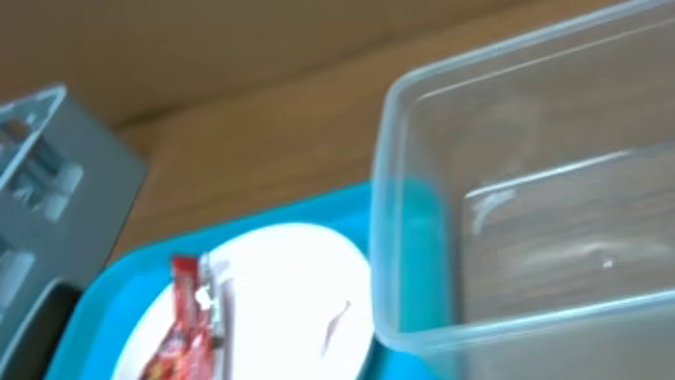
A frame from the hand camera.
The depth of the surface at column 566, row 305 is 0.32 m.
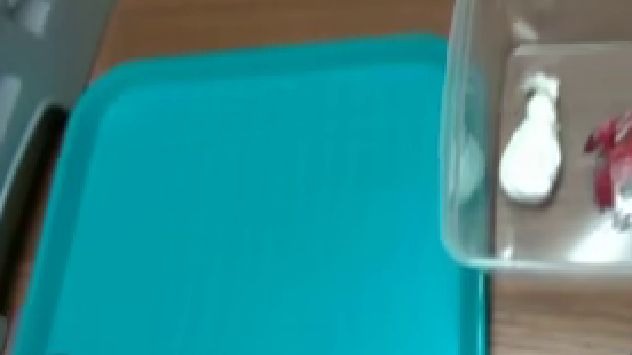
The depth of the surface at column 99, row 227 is 0.55 m.
